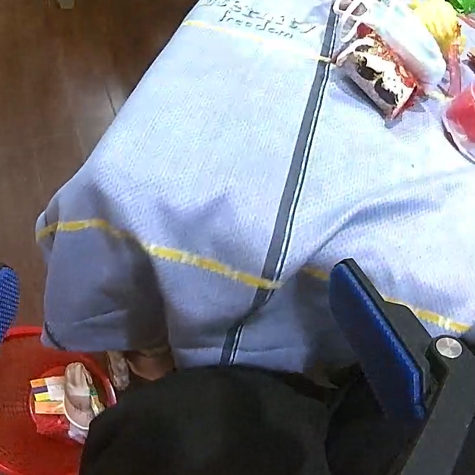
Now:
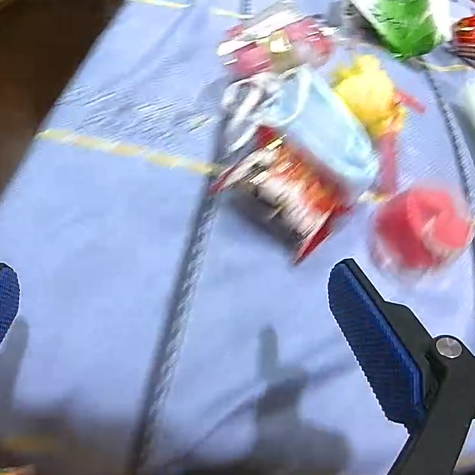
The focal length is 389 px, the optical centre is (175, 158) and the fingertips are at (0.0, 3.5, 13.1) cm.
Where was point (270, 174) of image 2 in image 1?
[371, 53]
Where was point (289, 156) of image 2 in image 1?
[384, 44]
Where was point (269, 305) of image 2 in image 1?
[374, 147]
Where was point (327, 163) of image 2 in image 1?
[411, 53]
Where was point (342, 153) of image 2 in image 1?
[422, 49]
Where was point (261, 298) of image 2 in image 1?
[367, 142]
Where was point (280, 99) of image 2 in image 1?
[374, 10]
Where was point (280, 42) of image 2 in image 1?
out of view
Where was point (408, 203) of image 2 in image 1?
[471, 94]
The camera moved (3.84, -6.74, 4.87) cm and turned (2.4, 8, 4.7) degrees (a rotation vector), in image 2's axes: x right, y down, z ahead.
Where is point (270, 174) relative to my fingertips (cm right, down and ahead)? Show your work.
In image 1: (371, 53)
Lens distortion: too large to triangulate
Depth by eye ≈ 16.5 cm
Right of the camera = (x - centre x) * depth / focal length = (270 - 175) * 16.5 / 389 = 4.0 cm
Down from the camera = (y - centre y) * depth / focal length = (174 - 158) * 16.5 / 389 = 0.7 cm
Offset = (right, down, depth) - fingertips = (4.0, 0.7, 16.5) - (0.0, 3.5, 13.1) = (4.0, -2.8, 3.4) cm
Between the fingers? no
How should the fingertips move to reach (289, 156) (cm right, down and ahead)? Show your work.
In image 1: (384, 44)
Lens distortion: too large to triangulate
Depth by eye ≈ 17.1 cm
Right of the camera ≈ 5.2 cm
Down from the camera ≈ -0.1 cm
Offset = (right, down, depth) - fingertips = (5.2, -0.1, 17.1) - (0.0, 3.5, 13.1) = (5.2, -3.6, 4.0) cm
Between the fingers? no
